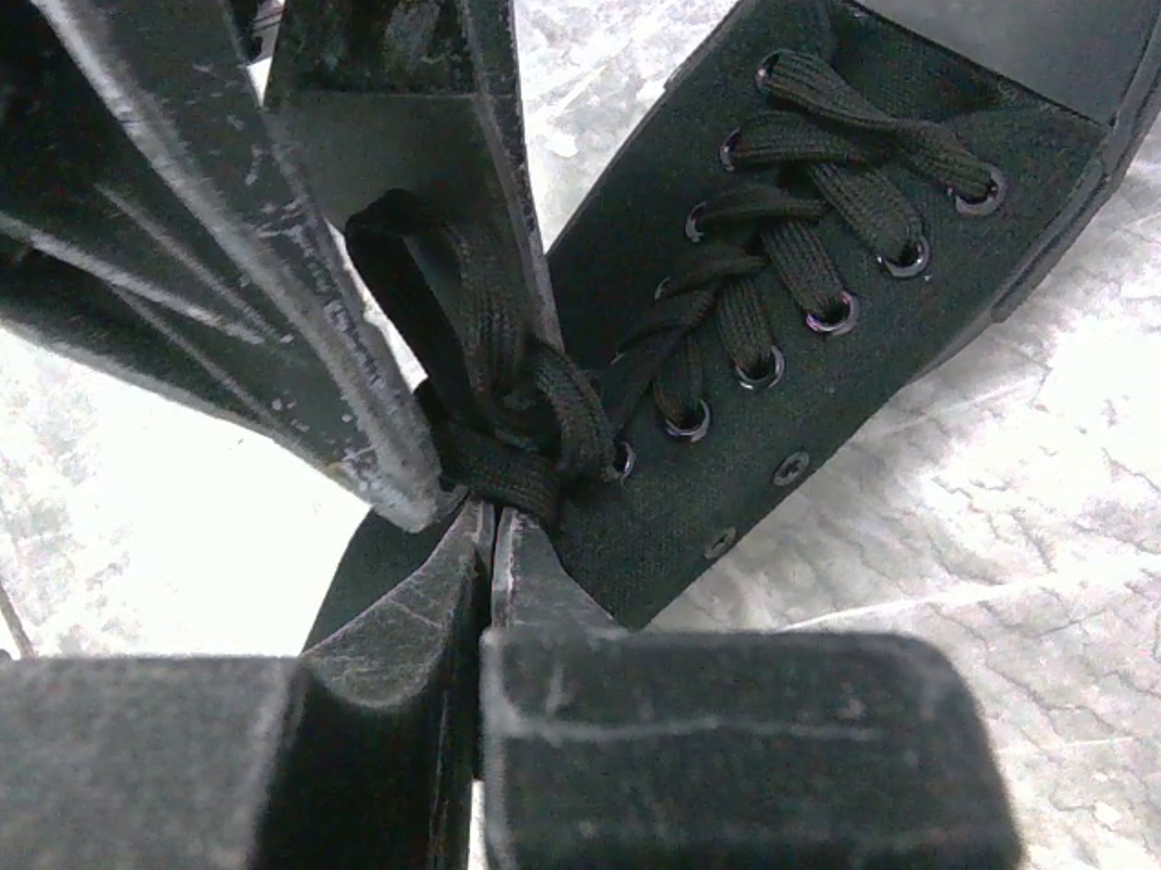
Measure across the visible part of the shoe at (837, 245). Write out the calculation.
Physical size ~ 8.2 cm
Edges: (662, 99), (960, 348)
Size in the image = sqrt((960 - 662)**2 + (348 - 99)**2) = 388 px
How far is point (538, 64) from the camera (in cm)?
22.2
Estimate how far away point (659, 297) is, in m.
0.164
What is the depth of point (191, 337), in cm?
12.5
